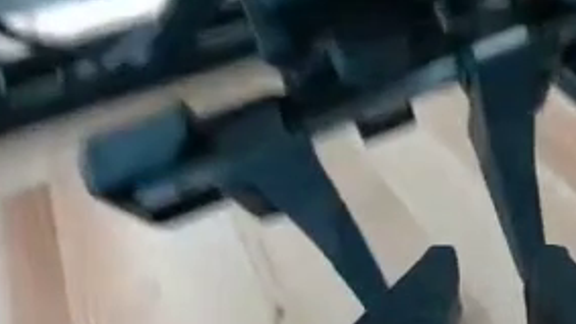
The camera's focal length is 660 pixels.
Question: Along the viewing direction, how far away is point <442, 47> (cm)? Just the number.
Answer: 20.1

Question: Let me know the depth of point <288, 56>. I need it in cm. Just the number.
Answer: 19.4

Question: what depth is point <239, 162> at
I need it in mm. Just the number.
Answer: 197

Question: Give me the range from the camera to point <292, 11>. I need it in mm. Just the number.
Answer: 166

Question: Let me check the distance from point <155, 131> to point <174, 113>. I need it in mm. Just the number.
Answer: 7

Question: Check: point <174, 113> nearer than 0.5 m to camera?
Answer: Yes.

